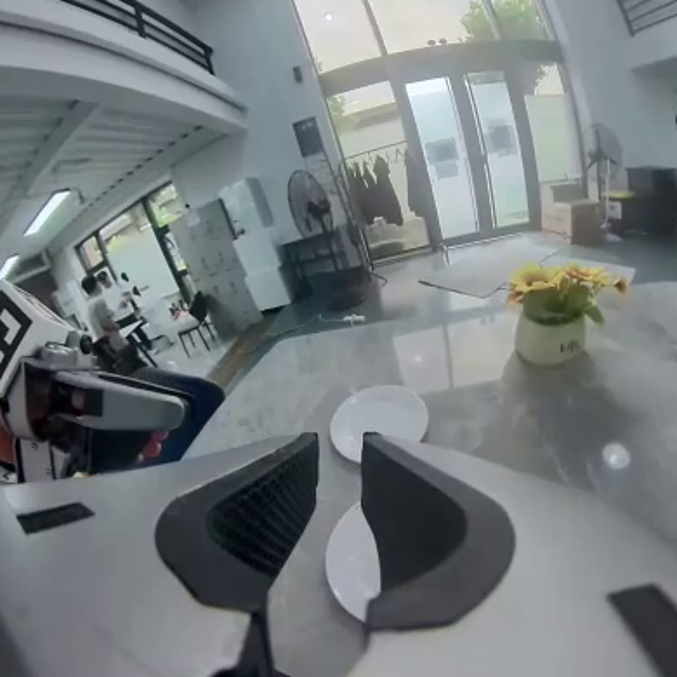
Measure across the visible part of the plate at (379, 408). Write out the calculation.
Real size ≈ 15.9 cm
Opposite edges: (330, 436), (424, 404)
Size in the image = √((424 - 330)² + (436 - 404)²) = 99 px
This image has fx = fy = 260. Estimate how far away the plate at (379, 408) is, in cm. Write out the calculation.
Depth = focal length · real size / size in the image = 260 · 15.9 / 99 = 41.8 cm
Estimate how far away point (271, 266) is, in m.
3.10
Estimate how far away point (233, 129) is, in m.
2.78
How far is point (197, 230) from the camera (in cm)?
299.7
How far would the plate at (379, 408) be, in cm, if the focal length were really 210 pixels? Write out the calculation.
Depth = focal length · real size / size in the image = 210 · 15.9 / 99 = 33.7 cm
